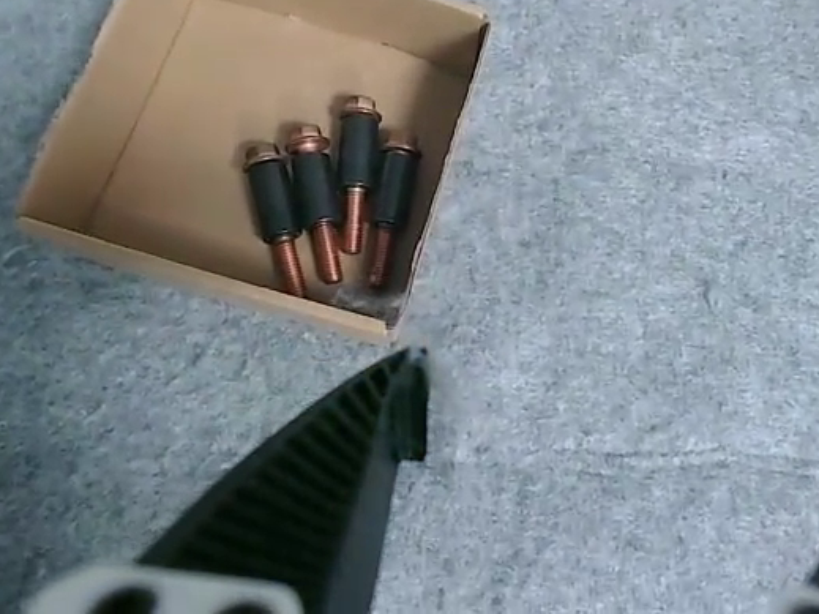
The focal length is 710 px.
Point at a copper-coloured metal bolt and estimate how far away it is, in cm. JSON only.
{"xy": [265, 171], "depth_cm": 32.1}
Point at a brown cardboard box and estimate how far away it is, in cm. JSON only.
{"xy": [234, 38], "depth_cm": 35.3}
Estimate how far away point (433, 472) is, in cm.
30.7
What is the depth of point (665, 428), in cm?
32.2
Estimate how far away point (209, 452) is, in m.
0.302
